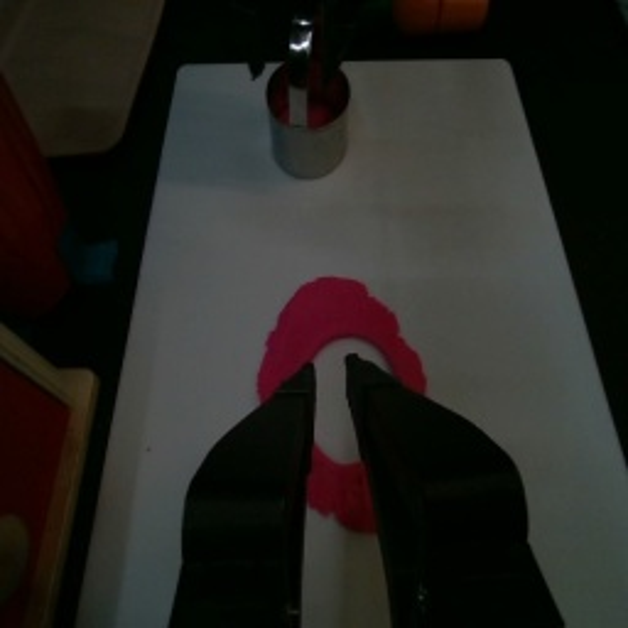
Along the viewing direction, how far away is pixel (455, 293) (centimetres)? 23.9 centimetres
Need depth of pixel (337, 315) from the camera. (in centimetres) 23.1 centimetres
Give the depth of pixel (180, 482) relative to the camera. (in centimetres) 20.1 centimetres
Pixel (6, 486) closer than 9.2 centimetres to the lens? No
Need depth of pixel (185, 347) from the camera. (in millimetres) 228 millimetres
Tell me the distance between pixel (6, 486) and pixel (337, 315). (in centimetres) 16.8 centimetres
